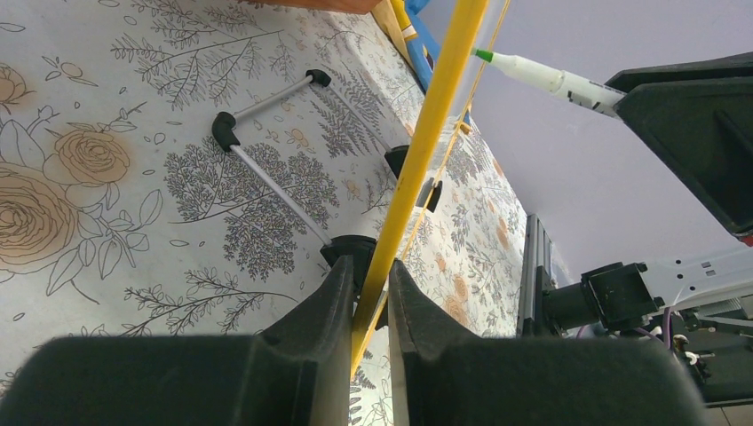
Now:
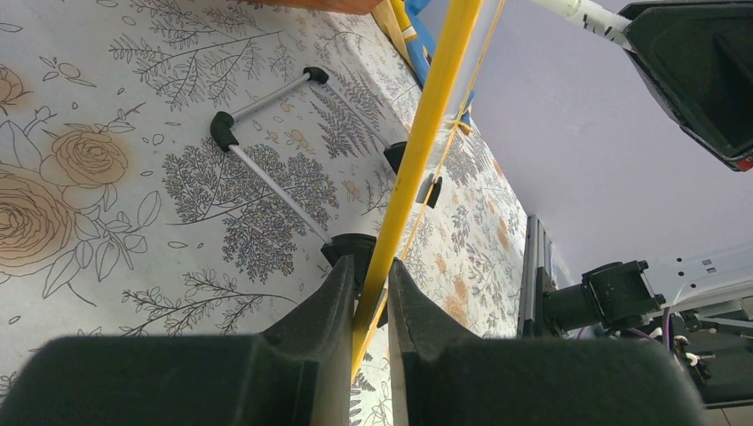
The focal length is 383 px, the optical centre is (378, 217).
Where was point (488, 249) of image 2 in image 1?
[488, 248]
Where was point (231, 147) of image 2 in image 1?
[232, 147]
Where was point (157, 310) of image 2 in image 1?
[159, 307]
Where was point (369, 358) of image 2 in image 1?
[369, 355]
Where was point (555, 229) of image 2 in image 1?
[555, 228]
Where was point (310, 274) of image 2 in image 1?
[310, 273]
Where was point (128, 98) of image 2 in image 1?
[130, 97]
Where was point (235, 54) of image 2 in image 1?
[236, 54]
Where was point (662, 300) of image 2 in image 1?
[661, 303]
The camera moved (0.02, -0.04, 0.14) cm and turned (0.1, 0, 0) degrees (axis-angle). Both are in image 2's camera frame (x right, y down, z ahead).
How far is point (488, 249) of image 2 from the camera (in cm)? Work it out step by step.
In image 1: (488, 248)
Lens distortion: small
Without the rotation = (488, 248) rotated by (-0.1, 0, 0) degrees = (488, 249)
Shift in x = 488 - 488 = 0 px, too small to triangulate
Depth by eye ≈ 53.0 cm
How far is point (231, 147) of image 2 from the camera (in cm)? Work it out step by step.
In image 1: (232, 147)
Lens distortion: small
Without the rotation = (232, 147) rotated by (-0.1, 0, 0) degrees = (232, 148)
Shift in x = 232 - 231 = 1 px, too small to triangulate
Depth by eye ≈ 23.4 cm
